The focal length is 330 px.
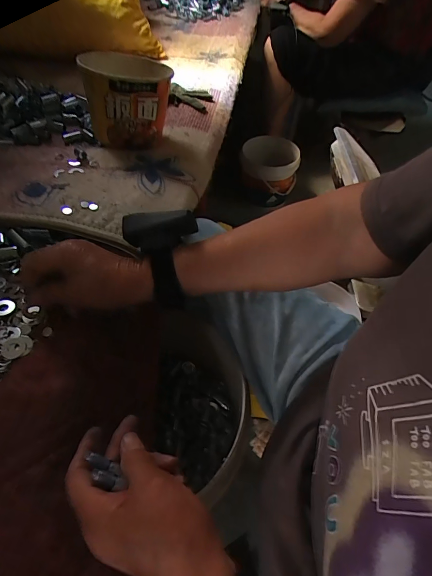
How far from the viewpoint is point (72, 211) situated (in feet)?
1.342

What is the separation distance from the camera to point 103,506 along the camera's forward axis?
0.217 m

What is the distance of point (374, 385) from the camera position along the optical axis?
0.199 metres

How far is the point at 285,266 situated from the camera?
1.026 ft

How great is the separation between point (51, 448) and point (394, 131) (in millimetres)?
1453

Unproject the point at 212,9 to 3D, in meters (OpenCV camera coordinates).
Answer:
(-0.010, -0.926, 1.105)

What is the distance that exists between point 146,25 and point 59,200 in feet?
2.198

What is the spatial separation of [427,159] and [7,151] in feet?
1.881

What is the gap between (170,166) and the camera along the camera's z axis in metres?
0.509

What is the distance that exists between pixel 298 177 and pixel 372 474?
1.247m

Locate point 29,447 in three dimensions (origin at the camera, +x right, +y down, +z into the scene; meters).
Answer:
(-0.150, 0.129, 0.267)

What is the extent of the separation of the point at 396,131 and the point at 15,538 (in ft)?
4.934

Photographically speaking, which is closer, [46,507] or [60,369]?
[46,507]

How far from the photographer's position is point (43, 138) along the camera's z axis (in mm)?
592

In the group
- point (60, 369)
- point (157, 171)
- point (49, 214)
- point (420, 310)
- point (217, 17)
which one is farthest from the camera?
point (217, 17)

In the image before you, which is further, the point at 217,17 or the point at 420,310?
the point at 217,17

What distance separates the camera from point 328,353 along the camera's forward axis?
39.4 centimetres

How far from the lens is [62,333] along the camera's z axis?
13.06 inches

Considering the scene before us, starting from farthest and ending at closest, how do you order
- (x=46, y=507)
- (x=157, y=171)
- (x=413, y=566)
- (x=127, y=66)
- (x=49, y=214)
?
(x=127, y=66) > (x=157, y=171) > (x=49, y=214) > (x=46, y=507) > (x=413, y=566)

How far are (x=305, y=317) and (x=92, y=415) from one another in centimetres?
26.6

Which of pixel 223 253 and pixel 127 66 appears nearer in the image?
pixel 223 253

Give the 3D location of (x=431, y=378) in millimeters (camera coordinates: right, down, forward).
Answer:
(111, 47, 171)

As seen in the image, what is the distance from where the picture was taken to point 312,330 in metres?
0.411
